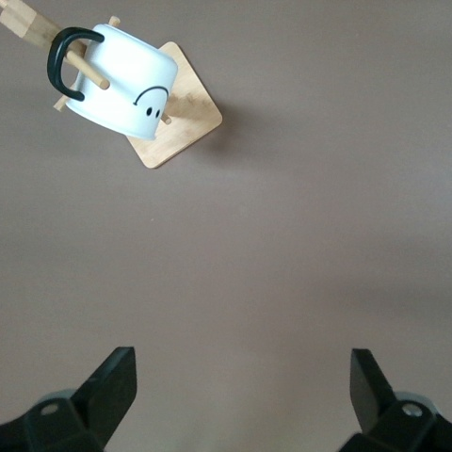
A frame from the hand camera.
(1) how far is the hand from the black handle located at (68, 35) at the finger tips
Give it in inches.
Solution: Close to 12.7 inches.
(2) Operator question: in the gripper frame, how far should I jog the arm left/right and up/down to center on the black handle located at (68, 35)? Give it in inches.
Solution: It's 6.4 inches left and 8.6 inches up.
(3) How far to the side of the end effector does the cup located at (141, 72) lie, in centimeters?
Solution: It comes to 11.1 centimeters left.
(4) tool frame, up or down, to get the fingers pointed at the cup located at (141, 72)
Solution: The gripper should go up.
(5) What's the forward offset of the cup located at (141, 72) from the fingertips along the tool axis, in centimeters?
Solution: Roughly 20.5 centimeters ahead of the tips.
